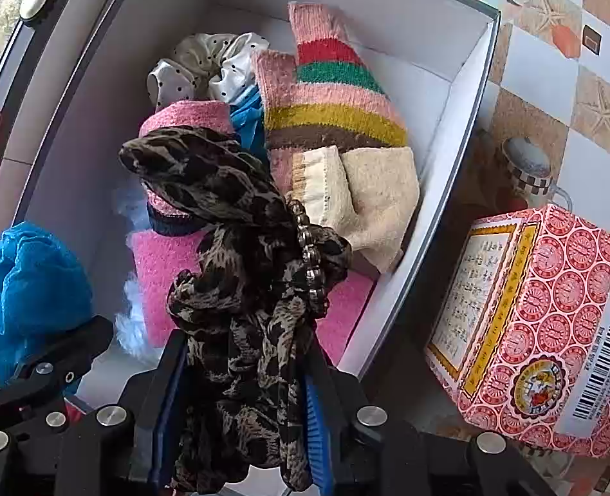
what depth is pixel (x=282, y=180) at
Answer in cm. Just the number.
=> 21.7
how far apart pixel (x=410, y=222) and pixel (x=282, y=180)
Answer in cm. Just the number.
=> 7.3
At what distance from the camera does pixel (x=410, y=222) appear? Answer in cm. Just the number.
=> 20.7
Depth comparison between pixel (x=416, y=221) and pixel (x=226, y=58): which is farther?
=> pixel (x=226, y=58)
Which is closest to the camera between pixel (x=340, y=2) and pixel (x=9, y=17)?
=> pixel (x=340, y=2)
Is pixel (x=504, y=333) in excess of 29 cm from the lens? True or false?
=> False
